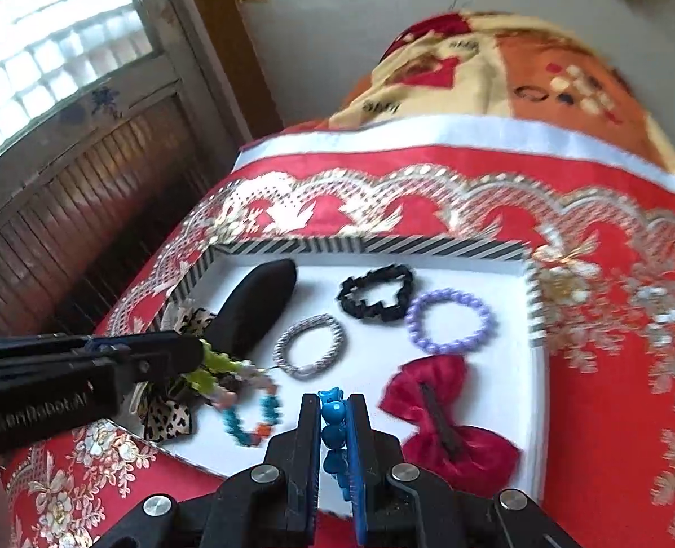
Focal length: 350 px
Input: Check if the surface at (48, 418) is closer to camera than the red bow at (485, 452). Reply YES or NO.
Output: YES
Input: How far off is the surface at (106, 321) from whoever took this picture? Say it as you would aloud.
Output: forty centimetres
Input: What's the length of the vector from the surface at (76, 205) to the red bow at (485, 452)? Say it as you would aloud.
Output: sixty-three centimetres
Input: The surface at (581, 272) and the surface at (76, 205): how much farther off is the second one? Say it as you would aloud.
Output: nineteen centimetres
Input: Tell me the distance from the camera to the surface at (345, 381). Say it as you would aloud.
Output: twenty-four centimetres
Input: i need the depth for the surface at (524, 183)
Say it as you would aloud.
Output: thirty-three centimetres
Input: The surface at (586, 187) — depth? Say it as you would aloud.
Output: thirty centimetres
